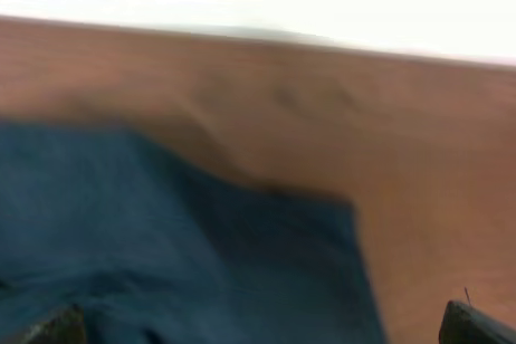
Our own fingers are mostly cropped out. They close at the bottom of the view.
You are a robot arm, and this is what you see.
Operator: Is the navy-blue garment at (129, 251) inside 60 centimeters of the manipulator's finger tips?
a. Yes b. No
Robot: a
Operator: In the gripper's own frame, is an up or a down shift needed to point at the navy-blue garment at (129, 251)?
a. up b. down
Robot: b
